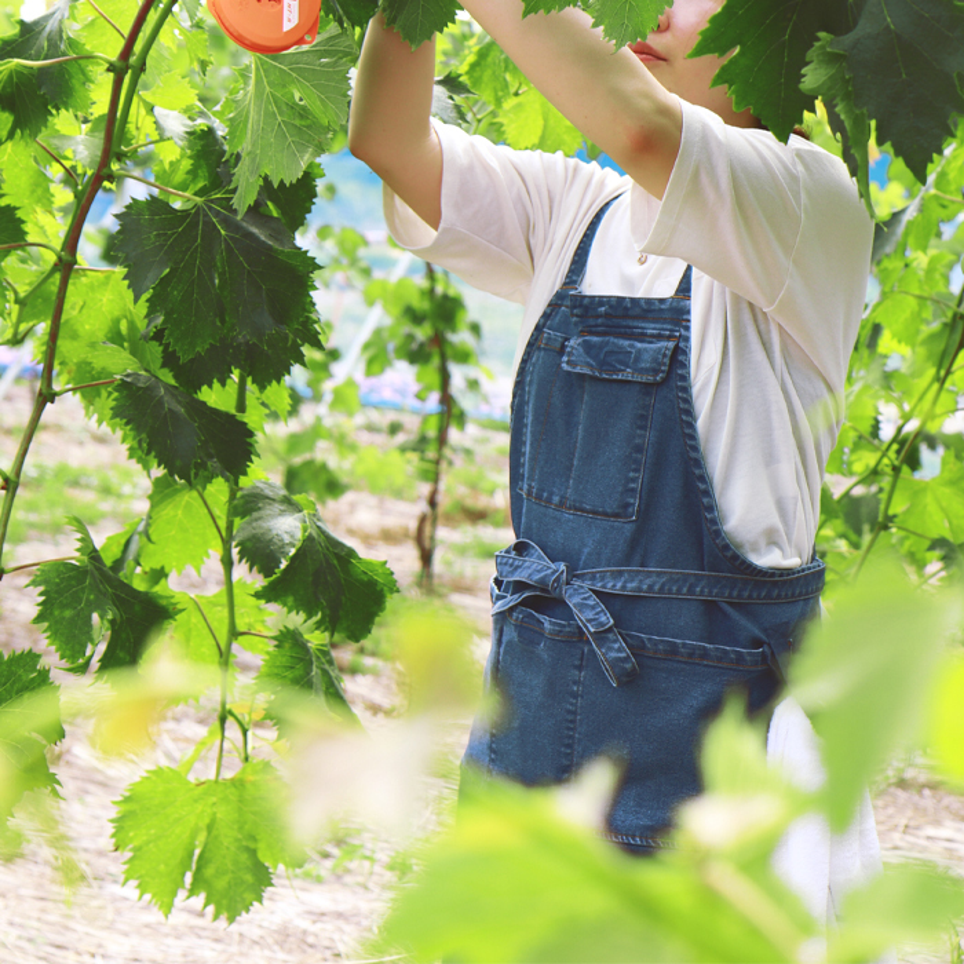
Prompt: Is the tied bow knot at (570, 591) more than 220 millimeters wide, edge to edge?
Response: no

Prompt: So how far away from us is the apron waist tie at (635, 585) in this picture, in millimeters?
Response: I'd say 1534 millimeters.

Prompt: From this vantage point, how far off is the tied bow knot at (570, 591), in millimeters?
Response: Somewhere near 1557 millimeters.

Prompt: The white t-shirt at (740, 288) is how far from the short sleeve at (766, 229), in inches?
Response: Somewhere around 2.8 inches.

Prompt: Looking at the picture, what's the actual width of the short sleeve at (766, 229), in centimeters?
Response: Around 16.9 centimeters, I'd say.

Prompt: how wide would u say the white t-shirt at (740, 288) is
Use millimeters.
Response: Somewhere near 524 millimeters.

